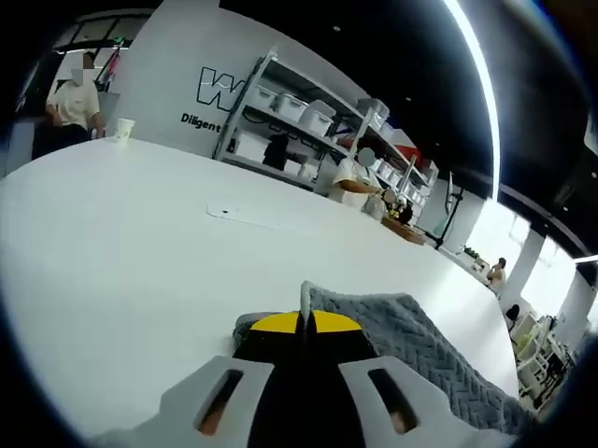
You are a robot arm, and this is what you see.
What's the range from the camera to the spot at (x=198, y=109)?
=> around 1822 mm
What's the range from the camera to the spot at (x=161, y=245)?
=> around 160 mm
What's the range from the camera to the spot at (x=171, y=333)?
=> around 91 mm
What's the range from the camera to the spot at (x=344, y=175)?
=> around 1483 mm
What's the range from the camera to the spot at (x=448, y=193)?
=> around 1556 mm
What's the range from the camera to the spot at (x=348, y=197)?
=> around 1430 mm
